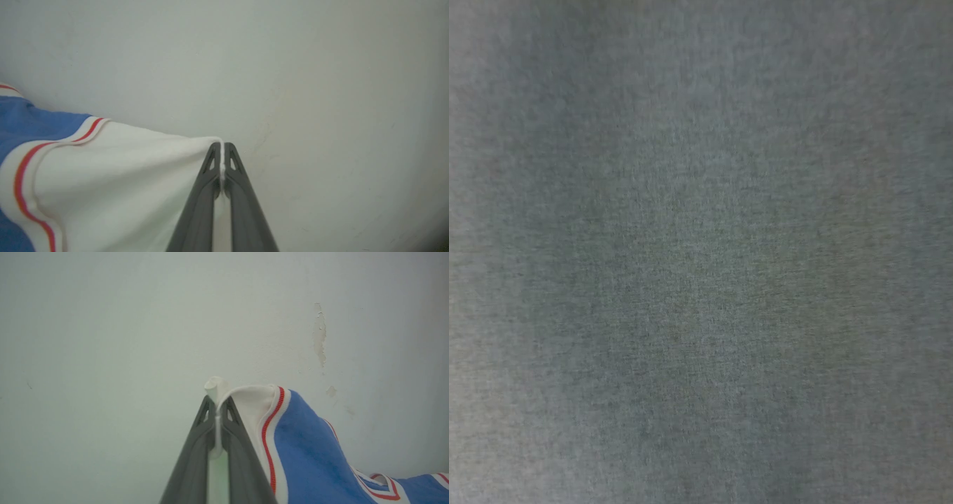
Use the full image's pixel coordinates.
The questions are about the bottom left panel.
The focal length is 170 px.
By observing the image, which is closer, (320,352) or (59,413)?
(59,413)

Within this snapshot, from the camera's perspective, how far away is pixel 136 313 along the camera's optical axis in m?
0.173

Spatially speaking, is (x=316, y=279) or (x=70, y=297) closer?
(x=70, y=297)

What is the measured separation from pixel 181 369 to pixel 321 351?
17.5 centimetres

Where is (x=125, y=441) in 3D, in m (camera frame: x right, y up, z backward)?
(-0.097, -0.062, -0.170)

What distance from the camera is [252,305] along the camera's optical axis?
20.0cm

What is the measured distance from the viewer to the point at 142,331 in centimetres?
17.4

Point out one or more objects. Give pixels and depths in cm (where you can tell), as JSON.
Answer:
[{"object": "garment", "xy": [309, 452]}, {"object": "pale wall", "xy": [104, 340], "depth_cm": 16.6}]

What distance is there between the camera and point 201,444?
0.070 meters

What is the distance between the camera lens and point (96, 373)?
0.164 m

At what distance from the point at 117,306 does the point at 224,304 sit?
0.108 metres

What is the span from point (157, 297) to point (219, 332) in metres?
0.073

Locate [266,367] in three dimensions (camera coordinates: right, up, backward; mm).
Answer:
(48, 12, -202)

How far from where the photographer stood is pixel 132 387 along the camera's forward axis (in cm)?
17.2

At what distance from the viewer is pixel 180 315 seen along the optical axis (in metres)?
0.180

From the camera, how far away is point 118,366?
0.553 ft

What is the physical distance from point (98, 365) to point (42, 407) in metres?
0.063
